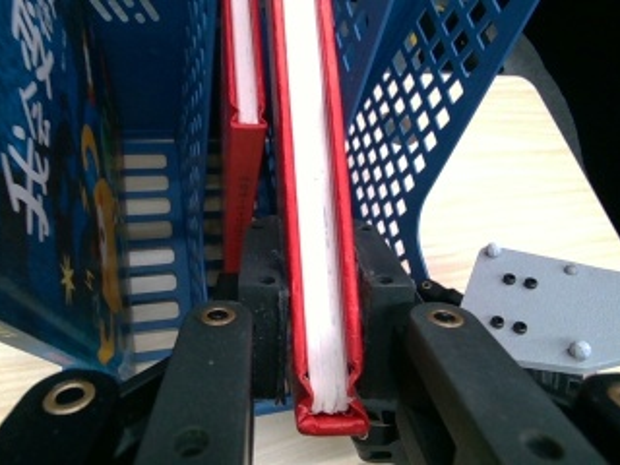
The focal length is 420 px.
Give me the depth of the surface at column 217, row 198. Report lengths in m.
about 0.384 m
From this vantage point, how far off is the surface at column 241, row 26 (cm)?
about 13.0 cm
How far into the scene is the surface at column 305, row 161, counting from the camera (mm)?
about 94 mm
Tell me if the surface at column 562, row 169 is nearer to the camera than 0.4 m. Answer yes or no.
no
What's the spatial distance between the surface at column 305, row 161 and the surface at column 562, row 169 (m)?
about 0.566 m
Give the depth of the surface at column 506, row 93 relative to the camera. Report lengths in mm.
about 591 mm
